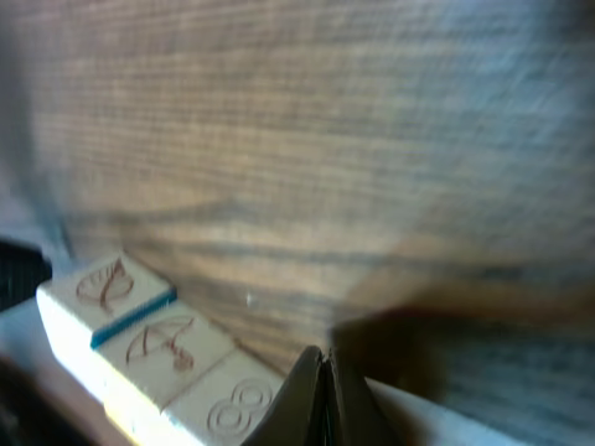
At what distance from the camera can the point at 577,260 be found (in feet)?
0.197

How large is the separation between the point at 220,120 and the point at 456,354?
0.244ft

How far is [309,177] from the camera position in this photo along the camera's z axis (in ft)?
0.285

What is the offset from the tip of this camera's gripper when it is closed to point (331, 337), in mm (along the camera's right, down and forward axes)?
(3, -6, 6)

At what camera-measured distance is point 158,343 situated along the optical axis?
123mm

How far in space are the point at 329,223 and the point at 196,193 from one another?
1.72 inches

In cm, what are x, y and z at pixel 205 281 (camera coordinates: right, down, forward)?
(-2.8, 1.8, 12.6)

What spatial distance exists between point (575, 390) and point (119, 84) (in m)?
0.130

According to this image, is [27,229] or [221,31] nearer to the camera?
[221,31]

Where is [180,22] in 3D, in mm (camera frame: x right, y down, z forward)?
(-27, -46, 94)

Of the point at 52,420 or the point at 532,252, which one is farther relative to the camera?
the point at 52,420

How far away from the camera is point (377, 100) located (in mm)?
71

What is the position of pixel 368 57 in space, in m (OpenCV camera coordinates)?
(0.013, -0.029, 0.069)

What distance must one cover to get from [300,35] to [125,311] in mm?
97

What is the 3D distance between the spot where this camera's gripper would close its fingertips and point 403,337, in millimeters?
21

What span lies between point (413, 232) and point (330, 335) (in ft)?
0.127

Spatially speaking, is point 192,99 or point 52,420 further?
point 52,420

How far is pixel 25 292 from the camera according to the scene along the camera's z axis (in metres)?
0.174

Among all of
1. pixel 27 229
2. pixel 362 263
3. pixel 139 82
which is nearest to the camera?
pixel 362 263

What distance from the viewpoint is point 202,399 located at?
10.9cm

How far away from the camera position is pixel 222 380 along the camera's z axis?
115mm

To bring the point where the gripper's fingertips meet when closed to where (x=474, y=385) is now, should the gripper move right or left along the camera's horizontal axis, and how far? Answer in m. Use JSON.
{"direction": "right", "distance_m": 0.030}

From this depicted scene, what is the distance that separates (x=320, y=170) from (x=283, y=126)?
1.2cm

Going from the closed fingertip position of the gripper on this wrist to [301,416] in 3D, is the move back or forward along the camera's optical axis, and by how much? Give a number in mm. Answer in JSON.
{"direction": "back", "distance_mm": 33}

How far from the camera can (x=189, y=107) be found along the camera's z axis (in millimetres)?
102

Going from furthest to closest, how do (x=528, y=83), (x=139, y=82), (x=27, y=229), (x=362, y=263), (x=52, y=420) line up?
(x=52, y=420) → (x=27, y=229) → (x=139, y=82) → (x=362, y=263) → (x=528, y=83)

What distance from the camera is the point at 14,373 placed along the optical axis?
0.359 meters
